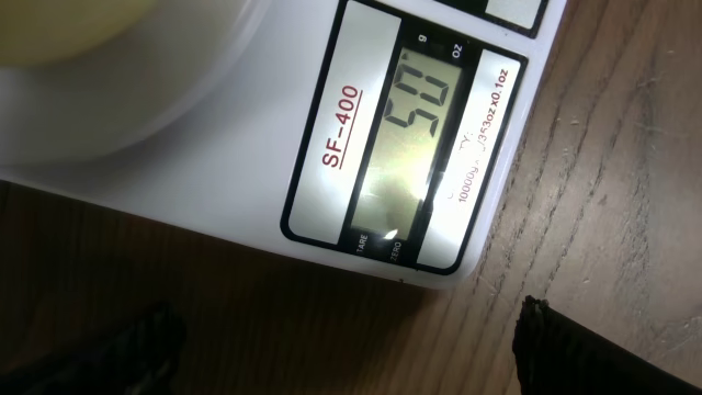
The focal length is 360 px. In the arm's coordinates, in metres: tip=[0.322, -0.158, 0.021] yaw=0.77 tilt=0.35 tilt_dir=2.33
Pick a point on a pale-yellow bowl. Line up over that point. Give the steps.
Pale-yellow bowl: at (52, 29)
Spot straight below the gripper: (349, 284)
Gap right in the picture ≈ -0.063 m
Gap up in the picture ≈ 0.070 m
Picture right, in the arm's axes = (cos(yaw), sin(yaw)) = (cos(0.77), sin(0.77)) = (0.718, 0.696)
Picture up, in the arm's axes = (-sin(yaw), cos(yaw)) = (-0.696, 0.718)
Move = gap right · picture right + gap up · picture up = -0.063 · (0.718, 0.696) + 0.070 · (-0.696, 0.718) = (-0.094, 0.006) m
Target = tip + move = (0.322, -0.158) + (-0.094, 0.006) = (0.228, -0.152) m
Length of the move = √((-0.094)² + 0.006²) = 0.094 m
Already lined up (within 0.02 m)? 0.094 ≥ 0.02, so no
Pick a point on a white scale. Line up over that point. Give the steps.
White scale: at (335, 162)
Spot straight below the gripper: (349, 284)
Gap right in the picture ≈ -0.004 m
Gap up in the picture ≈ 0.043 m
Picture right, in the arm's axes = (cos(yaw), sin(yaw)) = (cos(0.77), sin(0.77)) = (0.718, 0.696)
Picture up, in the arm's axes = (-sin(yaw), cos(yaw)) = (-0.696, 0.718)
Move = gap right · picture right + gap up · picture up = -0.004 · (0.718, 0.696) + 0.043 · (-0.696, 0.718) = (-0.033, 0.028) m
Target = tip + move = (0.322, -0.158) + (-0.033, 0.028) = (0.289, -0.130) m
Length of the move = √((-0.033)² + 0.028²) = 0.043 m
Already lined up (within 0.02 m)? 0.043 ≥ 0.02, so no
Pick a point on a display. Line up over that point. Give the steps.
Display: at (425, 81)
Spot straight below the gripper: (349, 284)
Gap right in the picture ≈ 0.021 m
Gap up in the picture ≈ 0.066 m
Picture right, in the arm's axes = (cos(yaw), sin(yaw)) = (cos(0.77), sin(0.77)) = (0.718, 0.696)
Picture up, in the arm's axes = (-sin(yaw), cos(yaw)) = (-0.696, 0.718)
Move = gap right · picture right + gap up · picture up = 0.021 · (0.718, 0.696) + 0.066 · (-0.696, 0.718) = (-0.031, 0.062) m
Target = tip + move = (0.322, -0.158) + (-0.031, 0.062) = (0.291, -0.096) m
Length of the move = √((-0.031)² + 0.062²) = 0.069 m
Already lined up (within 0.02 m)? 0.069 ≥ 0.02, so no
